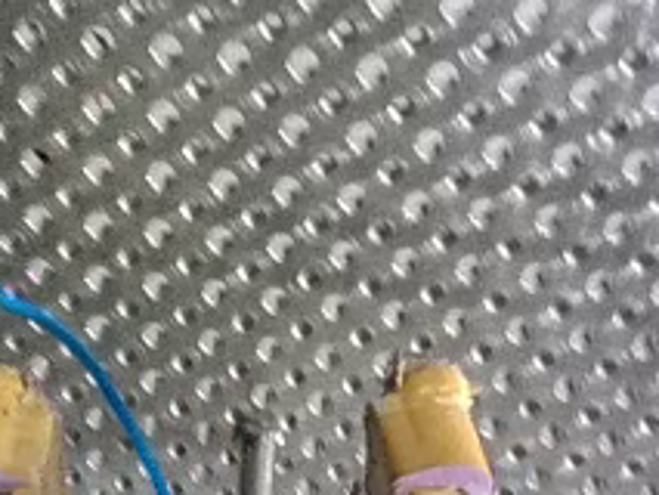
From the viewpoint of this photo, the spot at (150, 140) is 280 mm away.
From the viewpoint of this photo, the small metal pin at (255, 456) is 325 mm away.
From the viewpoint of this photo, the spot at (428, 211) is 293 mm away.
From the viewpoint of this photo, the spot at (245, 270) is 305 mm away.
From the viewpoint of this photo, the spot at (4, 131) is 281 mm away.
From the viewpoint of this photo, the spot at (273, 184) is 288 mm away.
